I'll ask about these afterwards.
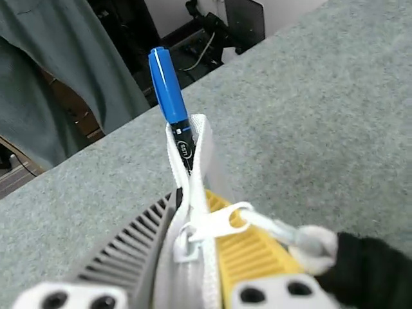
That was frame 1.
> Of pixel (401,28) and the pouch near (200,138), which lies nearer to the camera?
The pouch near (200,138)
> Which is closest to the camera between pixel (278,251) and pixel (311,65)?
Pixel (278,251)
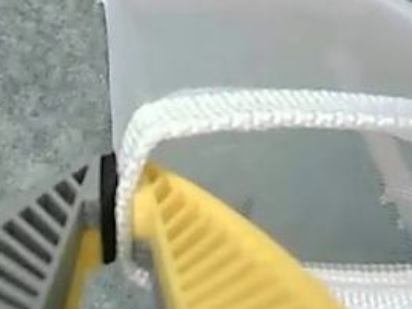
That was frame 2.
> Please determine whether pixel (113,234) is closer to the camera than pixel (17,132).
Yep
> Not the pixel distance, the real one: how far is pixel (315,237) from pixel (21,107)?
About 137 millimetres
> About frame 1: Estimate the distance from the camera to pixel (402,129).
About 345 millimetres
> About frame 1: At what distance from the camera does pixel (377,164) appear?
About 330 millimetres
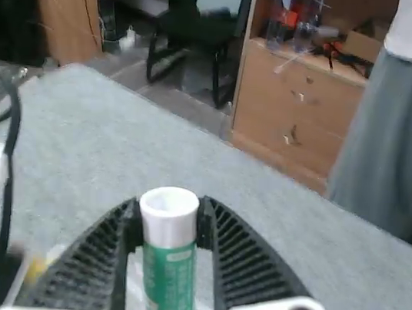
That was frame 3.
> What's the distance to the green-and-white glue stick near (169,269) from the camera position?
About 123 millimetres
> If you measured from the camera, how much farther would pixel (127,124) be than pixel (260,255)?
About 516 millimetres
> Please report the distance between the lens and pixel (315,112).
About 1266 millimetres
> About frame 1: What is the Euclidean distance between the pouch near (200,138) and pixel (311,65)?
About 371 millimetres
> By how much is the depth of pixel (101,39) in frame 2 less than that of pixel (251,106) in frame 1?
128 millimetres
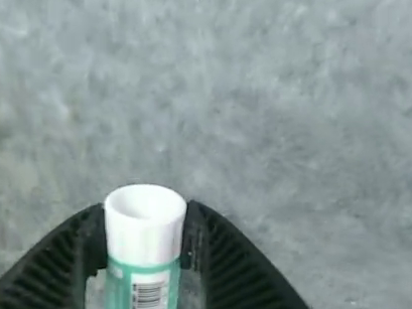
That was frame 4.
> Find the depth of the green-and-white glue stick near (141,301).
About 121 millimetres
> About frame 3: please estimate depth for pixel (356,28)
About 1238 millimetres
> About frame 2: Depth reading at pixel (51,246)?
About 106 millimetres
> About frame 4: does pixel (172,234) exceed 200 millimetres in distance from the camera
Nope
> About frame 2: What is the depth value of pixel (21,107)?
About 295 millimetres
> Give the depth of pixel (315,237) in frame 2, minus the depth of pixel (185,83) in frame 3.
-1743 millimetres
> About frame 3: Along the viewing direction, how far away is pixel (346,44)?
About 1207 millimetres
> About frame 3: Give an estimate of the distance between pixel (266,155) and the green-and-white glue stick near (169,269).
About 1364 millimetres
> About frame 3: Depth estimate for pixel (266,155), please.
About 1460 millimetres
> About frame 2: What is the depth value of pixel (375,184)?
About 312 millimetres
